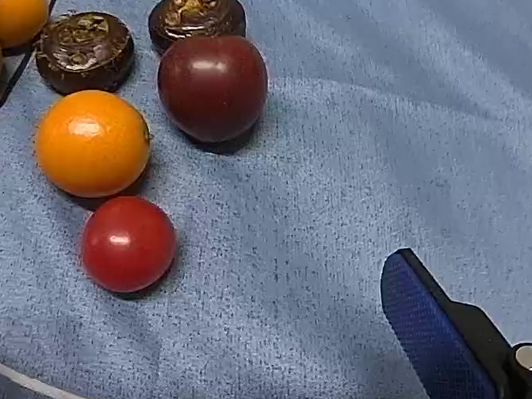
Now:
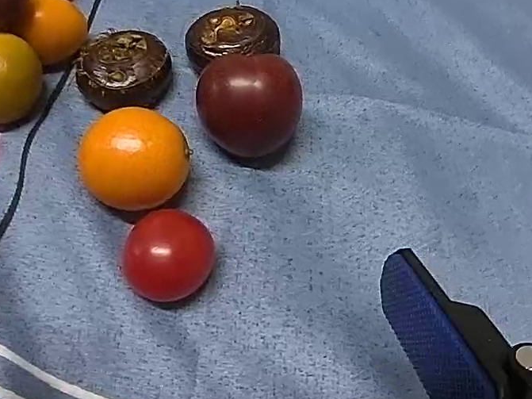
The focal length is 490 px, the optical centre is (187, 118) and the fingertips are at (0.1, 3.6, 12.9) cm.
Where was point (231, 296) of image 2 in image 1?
[193, 286]
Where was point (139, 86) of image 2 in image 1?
[100, 69]
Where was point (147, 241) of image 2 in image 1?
[106, 229]
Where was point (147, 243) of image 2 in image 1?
[106, 232]
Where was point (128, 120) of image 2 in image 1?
[87, 104]
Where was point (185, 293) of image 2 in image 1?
[147, 282]
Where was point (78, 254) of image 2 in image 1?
[36, 242]
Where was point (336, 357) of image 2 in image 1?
[303, 349]
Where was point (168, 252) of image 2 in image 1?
[128, 240]
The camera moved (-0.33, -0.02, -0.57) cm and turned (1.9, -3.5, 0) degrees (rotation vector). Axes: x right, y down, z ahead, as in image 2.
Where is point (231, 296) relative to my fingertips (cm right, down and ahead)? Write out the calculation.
Same point in image 1: (193, 286)
Lens distortion: small
Without the rotation = (193, 286) rotated by (-1.9, 3.5, 0) degrees = (223, 305)
Disparity in y = 305 − 296 = 9 px, too small to triangulate
Depth by eye ≈ 15.7 cm
Right of the camera ≈ 1.5 cm
Down from the camera ≈ 6.0 cm
From the fingertips = (right, down, depth) − fingertips = (1.5, 6.0, 15.7) − (0.1, 3.6, 12.9) = (1.4, 2.4, 2.8) cm
If I closed now, would that point be between the fingertips? no
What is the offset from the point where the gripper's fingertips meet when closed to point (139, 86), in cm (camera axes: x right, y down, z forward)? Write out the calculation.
Same point in image 1: (100, 69)
Lens distortion: small
Without the rotation = (100, 69) rotated by (-1.9, 3.5, 0) degrees = (131, 86)
Disparity in x = 131 − 139 = -8 px, too small to triangulate
Depth by eye ≈ 20.6 cm
Right of the camera = (x − centre x) × depth ÷ focal length = (139 − 187) × 20.6 ÷ 490 = -2.0 cm
Down from the camera = (y − centre y) × depth ÷ focal length = (86 − 118) × 20.6 ÷ 490 = -1.3 cm
From the fingertips = (right, down, depth) − fingertips = (-2.0, -1.3, 20.6) − (0.1, 3.6, 12.9) = (-2.1, -4.9, 7.7) cm
If I closed now, would that point be between the fingertips? no
